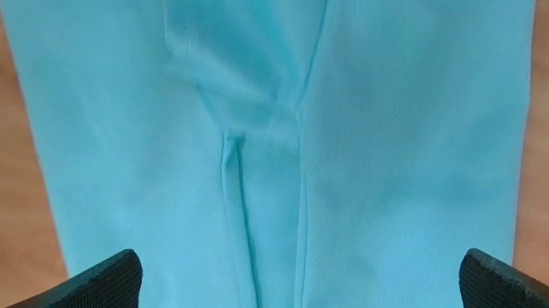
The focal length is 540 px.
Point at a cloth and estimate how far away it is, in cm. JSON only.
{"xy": [269, 45], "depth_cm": 23.9}
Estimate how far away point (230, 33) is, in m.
0.24
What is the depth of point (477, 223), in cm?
25.1
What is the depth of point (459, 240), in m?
0.26
